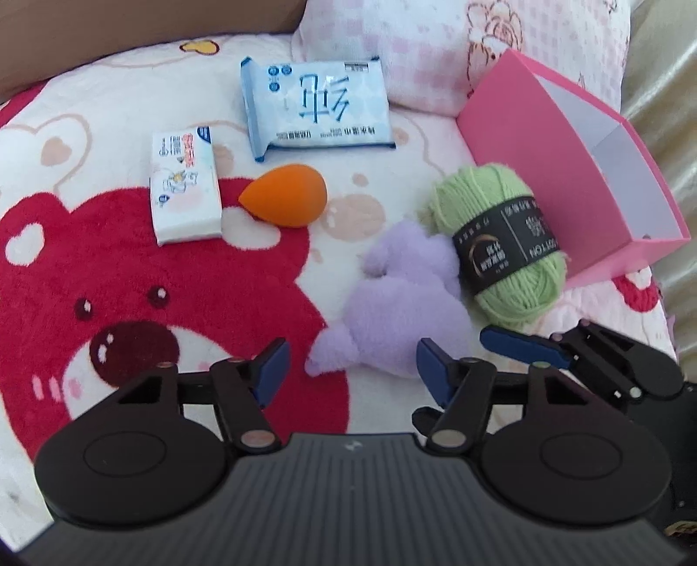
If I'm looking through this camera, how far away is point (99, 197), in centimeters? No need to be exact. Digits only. 16
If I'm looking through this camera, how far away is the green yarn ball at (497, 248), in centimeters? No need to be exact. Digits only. 18
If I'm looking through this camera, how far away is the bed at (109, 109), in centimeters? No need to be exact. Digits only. 18
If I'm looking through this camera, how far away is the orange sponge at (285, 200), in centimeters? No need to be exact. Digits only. 19
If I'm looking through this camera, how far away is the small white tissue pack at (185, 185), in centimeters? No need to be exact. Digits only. 17
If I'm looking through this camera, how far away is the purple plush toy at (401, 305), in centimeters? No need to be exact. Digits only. 17
